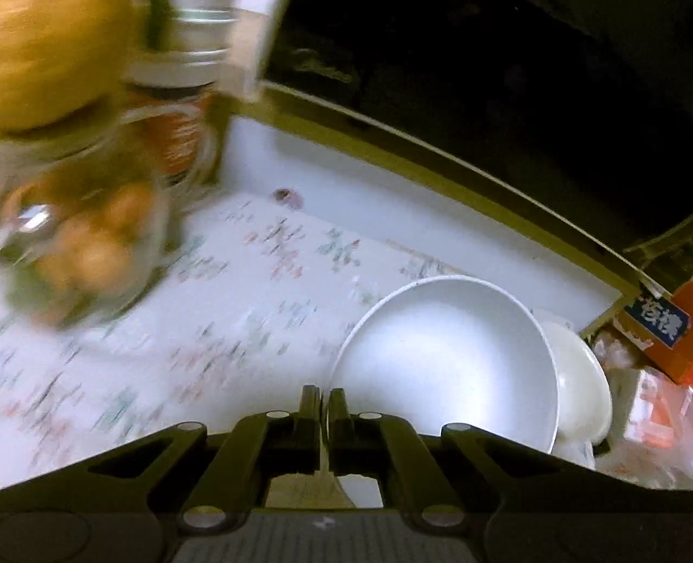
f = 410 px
How much distance separates the camera from the spot at pixel (325, 353) (meters)? Return JSON. -> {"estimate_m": 0.279}
How far is the spot at pixel (332, 313) from me, looking through this camera (meters)? Return JSON. -> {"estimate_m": 0.303}
Where in the image do you see a white bowl, and how far from the camera (in meters)? Return JSON. -> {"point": [445, 363], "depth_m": 0.193}
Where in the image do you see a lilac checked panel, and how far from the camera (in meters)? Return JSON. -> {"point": null, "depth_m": null}
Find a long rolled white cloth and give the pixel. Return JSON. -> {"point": null}
